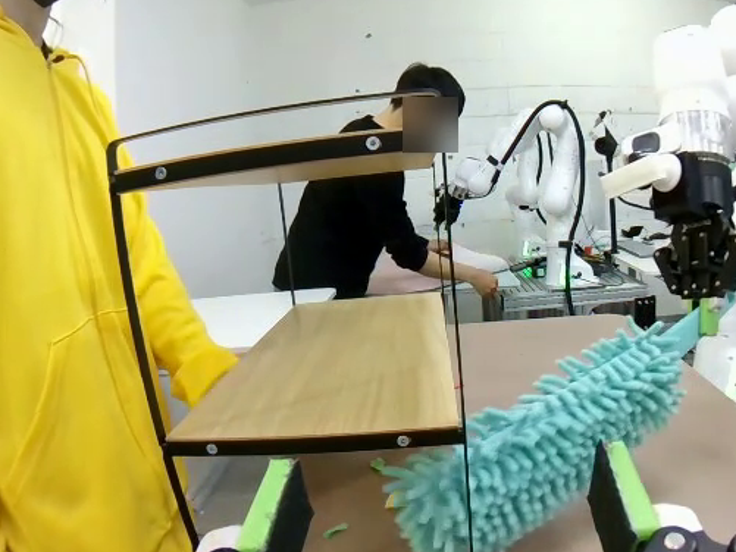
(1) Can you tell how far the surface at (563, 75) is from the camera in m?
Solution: 3.37
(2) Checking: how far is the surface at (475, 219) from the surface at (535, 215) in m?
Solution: 0.82
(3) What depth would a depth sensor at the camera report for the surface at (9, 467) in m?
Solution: 0.38
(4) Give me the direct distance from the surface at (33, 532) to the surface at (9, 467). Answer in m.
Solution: 0.07
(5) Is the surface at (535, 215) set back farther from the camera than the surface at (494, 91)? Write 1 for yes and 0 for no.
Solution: 0
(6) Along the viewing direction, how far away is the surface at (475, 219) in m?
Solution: 3.49
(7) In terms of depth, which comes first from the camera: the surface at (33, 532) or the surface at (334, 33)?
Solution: surface at (33, 532)
